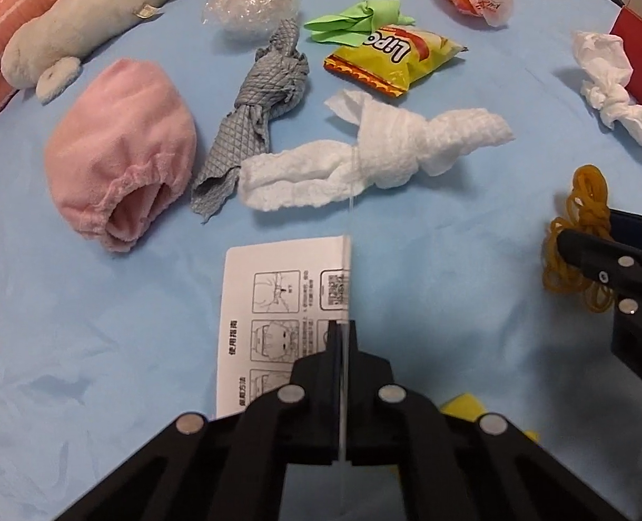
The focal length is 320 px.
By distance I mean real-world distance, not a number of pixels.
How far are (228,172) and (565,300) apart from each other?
191mm

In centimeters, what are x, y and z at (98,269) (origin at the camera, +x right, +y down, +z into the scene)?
(-14.1, 0.7, 16.9)

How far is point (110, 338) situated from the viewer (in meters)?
0.154

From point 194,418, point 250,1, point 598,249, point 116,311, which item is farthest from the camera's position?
point 250,1

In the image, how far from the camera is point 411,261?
14.8 centimetres

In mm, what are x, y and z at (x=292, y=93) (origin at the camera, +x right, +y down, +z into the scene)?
(-18, -98, 172)

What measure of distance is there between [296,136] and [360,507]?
19.9cm

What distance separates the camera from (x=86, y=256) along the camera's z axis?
0.174m

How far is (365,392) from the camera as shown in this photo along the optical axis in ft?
0.277

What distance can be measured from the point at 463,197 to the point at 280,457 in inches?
5.79

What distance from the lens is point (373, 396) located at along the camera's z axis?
8.2 cm

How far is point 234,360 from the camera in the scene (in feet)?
0.446

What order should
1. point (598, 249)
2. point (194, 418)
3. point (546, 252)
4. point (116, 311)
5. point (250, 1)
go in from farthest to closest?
point (250, 1), point (116, 311), point (546, 252), point (598, 249), point (194, 418)

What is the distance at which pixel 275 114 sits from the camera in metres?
0.181

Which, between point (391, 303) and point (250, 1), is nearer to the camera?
point (391, 303)

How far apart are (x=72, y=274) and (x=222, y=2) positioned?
22.7cm

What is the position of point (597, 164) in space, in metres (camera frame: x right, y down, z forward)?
(0.185, -0.063, 0.151)

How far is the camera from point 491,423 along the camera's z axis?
2.49 inches

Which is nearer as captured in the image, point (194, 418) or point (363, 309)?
point (194, 418)

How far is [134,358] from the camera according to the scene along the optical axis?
0.487 ft

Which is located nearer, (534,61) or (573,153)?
(573,153)

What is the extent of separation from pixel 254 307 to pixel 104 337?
10.2 cm

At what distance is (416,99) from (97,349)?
24.9cm
